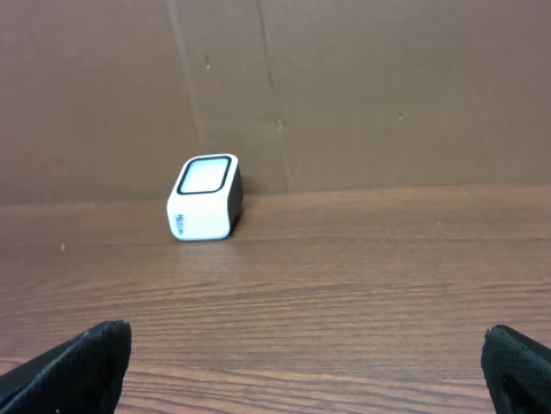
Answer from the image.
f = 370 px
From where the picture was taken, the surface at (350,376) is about 29.9cm away.
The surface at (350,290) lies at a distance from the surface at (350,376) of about 11.0cm.
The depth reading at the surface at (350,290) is 39.6cm.
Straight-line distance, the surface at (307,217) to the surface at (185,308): 22.8cm.
